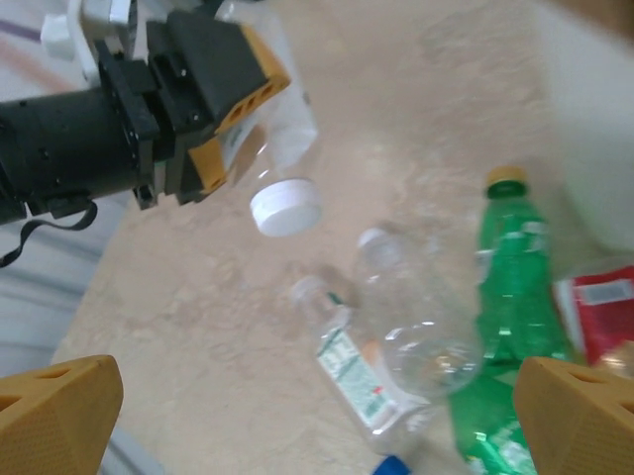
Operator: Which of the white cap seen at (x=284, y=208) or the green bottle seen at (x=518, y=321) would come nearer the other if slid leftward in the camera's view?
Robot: the green bottle
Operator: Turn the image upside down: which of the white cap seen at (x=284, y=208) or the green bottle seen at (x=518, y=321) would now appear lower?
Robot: the white cap
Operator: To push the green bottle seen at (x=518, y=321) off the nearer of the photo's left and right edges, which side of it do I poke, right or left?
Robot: left
